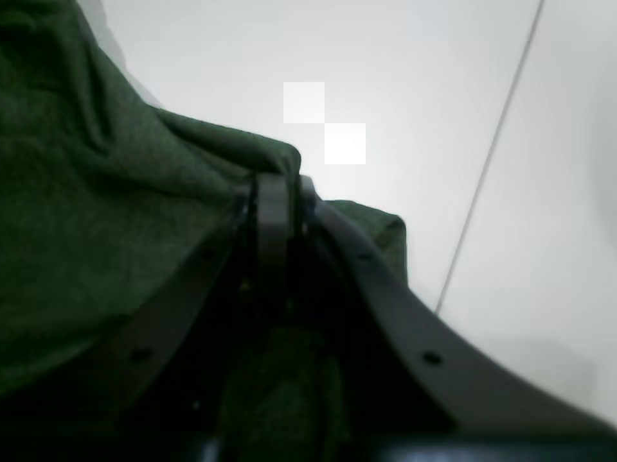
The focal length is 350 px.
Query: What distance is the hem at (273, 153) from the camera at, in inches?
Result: About 5.2 inches from the camera.
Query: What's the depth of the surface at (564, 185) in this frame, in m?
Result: The camera is 0.163 metres from the surface at (564, 185).
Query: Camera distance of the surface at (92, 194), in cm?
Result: I'd say 13.6 centimetres.
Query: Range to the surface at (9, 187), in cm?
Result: Looks like 13.3 centimetres.
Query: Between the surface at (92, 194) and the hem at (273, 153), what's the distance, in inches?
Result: Somewhere around 3.0 inches.
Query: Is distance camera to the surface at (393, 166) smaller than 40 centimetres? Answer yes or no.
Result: yes
